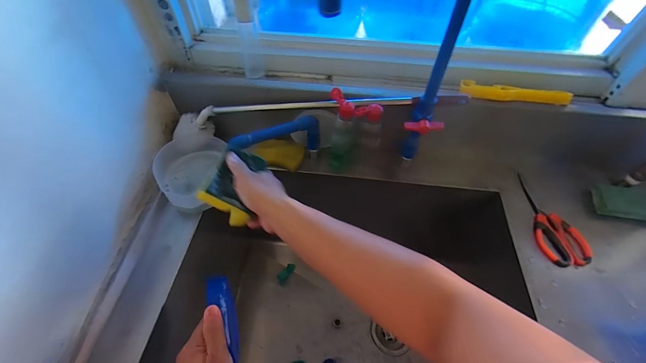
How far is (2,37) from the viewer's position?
0.309 meters

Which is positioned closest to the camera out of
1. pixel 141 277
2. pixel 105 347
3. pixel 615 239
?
pixel 105 347

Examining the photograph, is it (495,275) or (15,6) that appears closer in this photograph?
(15,6)

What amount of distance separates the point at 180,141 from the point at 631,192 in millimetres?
914

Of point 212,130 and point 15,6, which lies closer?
point 15,6

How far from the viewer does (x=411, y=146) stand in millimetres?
581

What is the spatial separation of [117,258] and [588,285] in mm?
806

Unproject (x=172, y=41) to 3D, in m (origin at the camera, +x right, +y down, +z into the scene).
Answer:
(-0.313, -0.290, 0.590)

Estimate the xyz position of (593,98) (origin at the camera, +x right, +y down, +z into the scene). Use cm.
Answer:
(55.2, -17.0, 58.1)

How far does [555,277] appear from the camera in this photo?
497 millimetres

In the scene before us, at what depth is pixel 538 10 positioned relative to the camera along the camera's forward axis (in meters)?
0.676

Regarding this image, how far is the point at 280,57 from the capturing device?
0.617 m

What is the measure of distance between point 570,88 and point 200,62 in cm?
79.5

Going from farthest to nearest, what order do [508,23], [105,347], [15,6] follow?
1. [508,23]
2. [105,347]
3. [15,6]

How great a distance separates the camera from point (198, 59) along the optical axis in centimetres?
62.7

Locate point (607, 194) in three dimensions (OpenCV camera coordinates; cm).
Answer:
(60.1, 2.8, 60.1)

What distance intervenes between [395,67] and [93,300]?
0.701 meters

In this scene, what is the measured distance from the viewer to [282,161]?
24.02 inches

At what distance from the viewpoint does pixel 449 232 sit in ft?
2.366

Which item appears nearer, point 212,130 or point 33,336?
point 33,336

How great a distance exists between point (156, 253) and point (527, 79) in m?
0.826

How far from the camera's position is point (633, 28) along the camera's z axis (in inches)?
20.66

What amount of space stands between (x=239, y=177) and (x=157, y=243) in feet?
0.833
